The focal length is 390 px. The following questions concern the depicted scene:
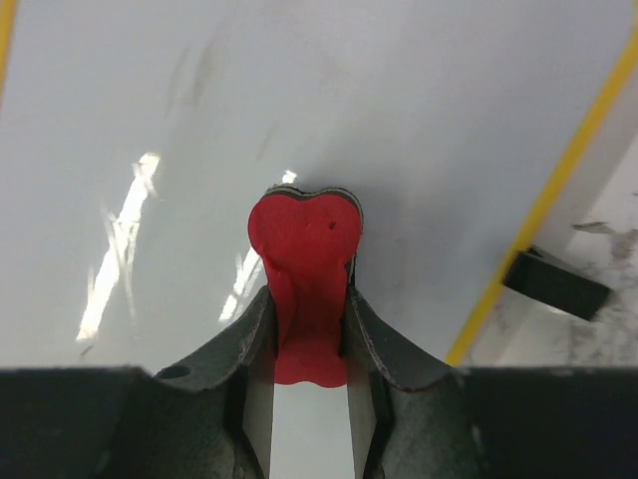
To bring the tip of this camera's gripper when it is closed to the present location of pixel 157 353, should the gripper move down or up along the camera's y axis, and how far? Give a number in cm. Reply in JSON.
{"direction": "down", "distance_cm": 3.7}

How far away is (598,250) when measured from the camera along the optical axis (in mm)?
144

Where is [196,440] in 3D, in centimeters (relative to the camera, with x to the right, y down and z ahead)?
(-1.6, 2.7, 5.2)

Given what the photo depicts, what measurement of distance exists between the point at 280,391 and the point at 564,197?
0.15 meters

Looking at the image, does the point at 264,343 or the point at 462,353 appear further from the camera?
the point at 462,353

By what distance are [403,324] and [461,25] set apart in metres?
0.13

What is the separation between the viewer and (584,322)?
144 mm

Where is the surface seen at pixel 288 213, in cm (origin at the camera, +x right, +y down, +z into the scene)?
(-0.9, -0.9, 12.1)

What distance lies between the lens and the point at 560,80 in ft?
0.50

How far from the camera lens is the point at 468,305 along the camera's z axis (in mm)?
178

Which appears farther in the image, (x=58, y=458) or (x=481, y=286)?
(x=481, y=286)

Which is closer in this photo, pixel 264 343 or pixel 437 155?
pixel 264 343

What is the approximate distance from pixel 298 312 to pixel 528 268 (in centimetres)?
8.9

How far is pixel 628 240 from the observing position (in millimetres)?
138

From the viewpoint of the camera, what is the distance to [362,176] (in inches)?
6.52

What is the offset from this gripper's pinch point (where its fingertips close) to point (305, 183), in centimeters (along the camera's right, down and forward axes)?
(-0.3, -4.5, 1.9)

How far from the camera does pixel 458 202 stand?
0.545 feet

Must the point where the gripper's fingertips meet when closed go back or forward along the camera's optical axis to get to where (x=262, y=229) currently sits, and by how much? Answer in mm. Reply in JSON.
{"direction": "back", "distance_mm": 26}

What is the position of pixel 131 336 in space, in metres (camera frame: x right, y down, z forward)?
(-0.095, 0.049, 0.198)

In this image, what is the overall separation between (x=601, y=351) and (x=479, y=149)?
0.09m

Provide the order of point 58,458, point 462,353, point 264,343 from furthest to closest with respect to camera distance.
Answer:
point 462,353 → point 264,343 → point 58,458

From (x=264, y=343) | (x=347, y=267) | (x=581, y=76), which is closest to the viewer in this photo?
(x=264, y=343)

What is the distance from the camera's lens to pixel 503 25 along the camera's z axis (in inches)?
5.83

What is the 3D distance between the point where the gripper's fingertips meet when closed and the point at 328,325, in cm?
2.1

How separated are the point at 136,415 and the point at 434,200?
0.495ft

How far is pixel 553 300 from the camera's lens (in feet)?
0.47

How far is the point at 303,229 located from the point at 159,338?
11.9cm
